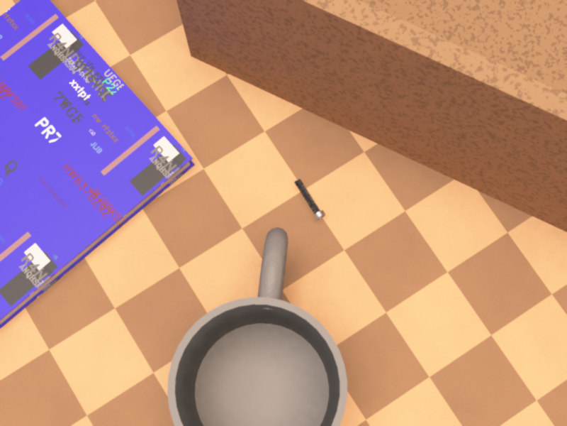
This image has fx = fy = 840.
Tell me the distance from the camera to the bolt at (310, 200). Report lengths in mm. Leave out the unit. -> 434
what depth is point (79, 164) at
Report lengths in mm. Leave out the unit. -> 430
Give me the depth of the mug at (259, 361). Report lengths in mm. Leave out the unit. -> 416
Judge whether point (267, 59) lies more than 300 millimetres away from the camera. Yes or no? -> yes
